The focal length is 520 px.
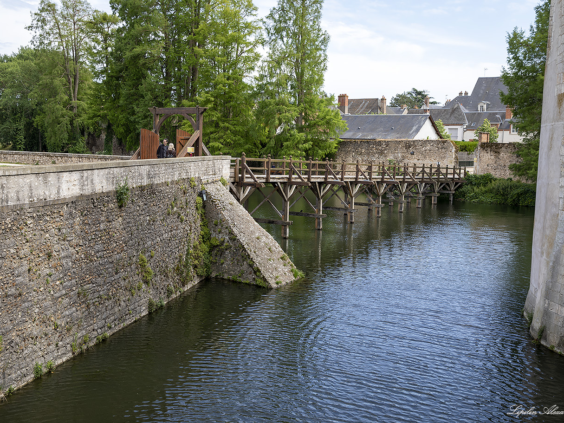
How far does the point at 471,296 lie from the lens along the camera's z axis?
13.3 m

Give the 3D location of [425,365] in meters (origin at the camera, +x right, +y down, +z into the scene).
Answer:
(2.52, 2.71, 9.14)

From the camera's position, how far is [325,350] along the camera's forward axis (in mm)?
9699

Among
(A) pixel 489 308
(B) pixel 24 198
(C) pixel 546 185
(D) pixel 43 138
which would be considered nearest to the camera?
(B) pixel 24 198

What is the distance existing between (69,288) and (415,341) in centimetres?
653

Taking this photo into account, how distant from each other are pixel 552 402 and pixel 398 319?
383cm

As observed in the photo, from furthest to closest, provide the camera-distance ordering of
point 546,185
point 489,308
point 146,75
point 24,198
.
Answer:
point 146,75 → point 489,308 → point 546,185 → point 24,198

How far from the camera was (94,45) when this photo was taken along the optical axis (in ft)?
108

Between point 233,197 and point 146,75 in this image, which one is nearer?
point 233,197

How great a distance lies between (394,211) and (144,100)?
52.2 feet

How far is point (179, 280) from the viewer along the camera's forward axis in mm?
12645

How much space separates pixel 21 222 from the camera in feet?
25.4

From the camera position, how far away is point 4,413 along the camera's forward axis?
22.5ft

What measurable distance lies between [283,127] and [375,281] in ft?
66.9

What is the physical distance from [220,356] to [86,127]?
31.2 m

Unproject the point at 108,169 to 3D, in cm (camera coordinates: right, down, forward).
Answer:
(-339, -83, 1002)

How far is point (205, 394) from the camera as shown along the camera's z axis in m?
7.93

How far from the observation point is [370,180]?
26194 millimetres

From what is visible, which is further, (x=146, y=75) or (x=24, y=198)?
(x=146, y=75)

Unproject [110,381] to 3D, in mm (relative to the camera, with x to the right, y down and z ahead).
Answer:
(-2724, 2708, 8147)

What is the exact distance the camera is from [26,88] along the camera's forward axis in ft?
129

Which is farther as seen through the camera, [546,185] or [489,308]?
[489,308]

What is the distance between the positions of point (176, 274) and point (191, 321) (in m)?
1.95
